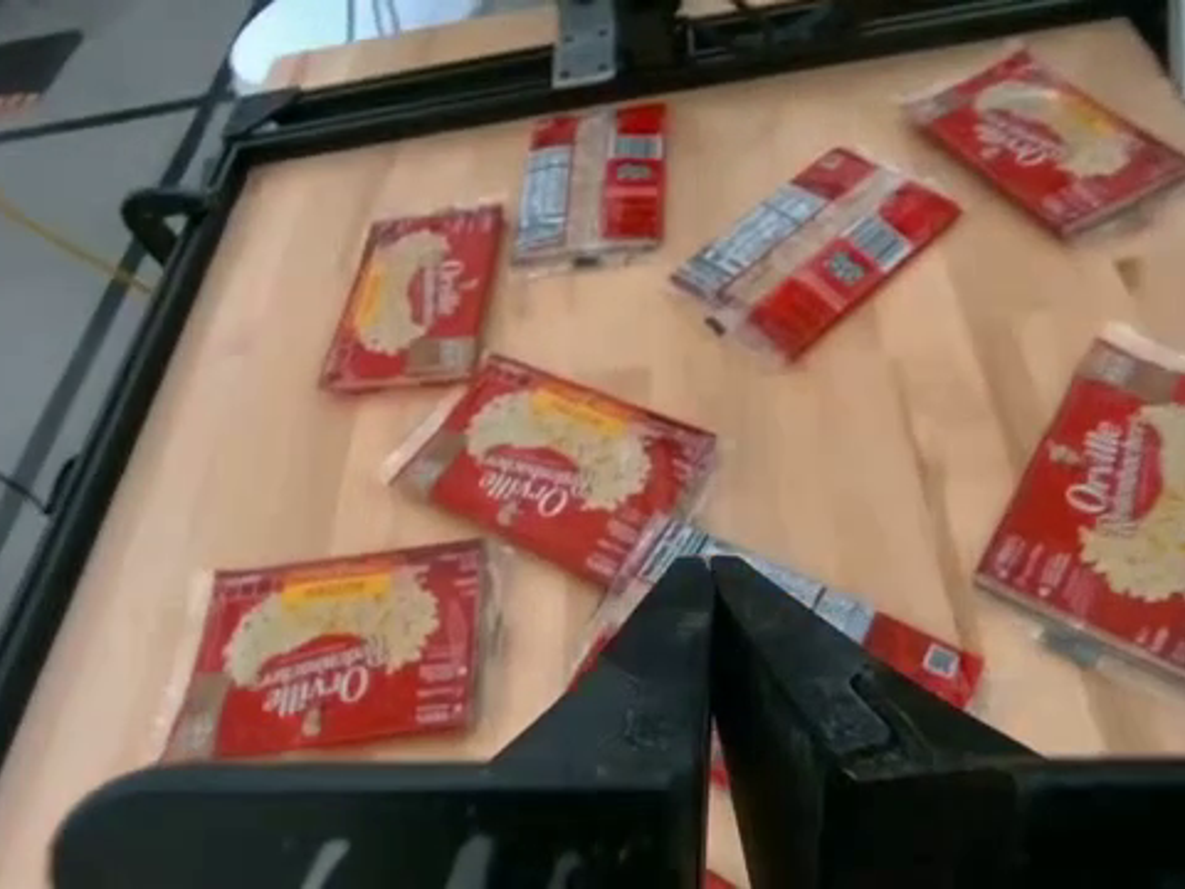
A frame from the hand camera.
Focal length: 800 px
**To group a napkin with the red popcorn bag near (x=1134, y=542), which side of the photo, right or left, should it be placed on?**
Right

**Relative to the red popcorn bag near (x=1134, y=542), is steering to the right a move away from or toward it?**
Toward

